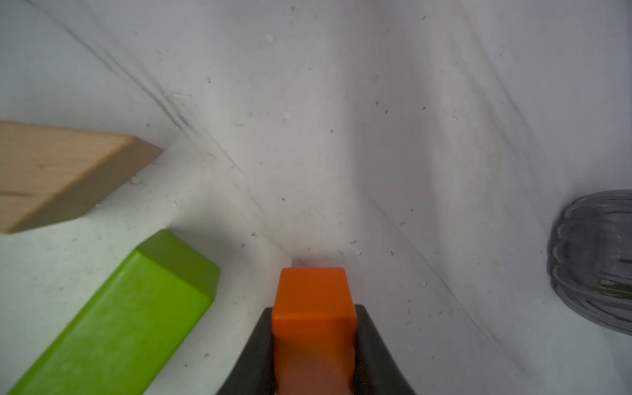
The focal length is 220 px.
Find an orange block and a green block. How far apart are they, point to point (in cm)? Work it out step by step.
Orange block: pixel (312, 298), depth ≈ 8.3 cm
Green block: pixel (119, 324), depth ≈ 6.8 cm
Offset across the image ≈ 5.9 cm
Depth offset = 8.3 - 6.8 = 1.5 cm
Distance = √(offset across the image² + depth offset²) = √(5.9² + 1.5²) = 6.1 cm
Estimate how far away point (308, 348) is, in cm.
7.5
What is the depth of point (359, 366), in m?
0.074
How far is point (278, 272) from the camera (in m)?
0.112
